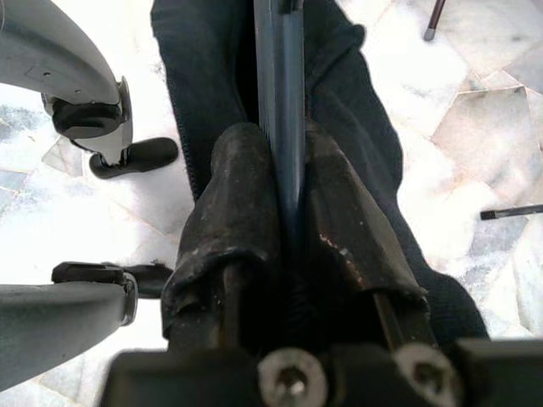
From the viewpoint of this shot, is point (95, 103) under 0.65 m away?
yes
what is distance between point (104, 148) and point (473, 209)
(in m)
0.865 m
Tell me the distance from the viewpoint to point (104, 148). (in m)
0.526 m
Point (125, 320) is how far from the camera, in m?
0.438 m
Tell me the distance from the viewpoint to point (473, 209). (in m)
0.885 m
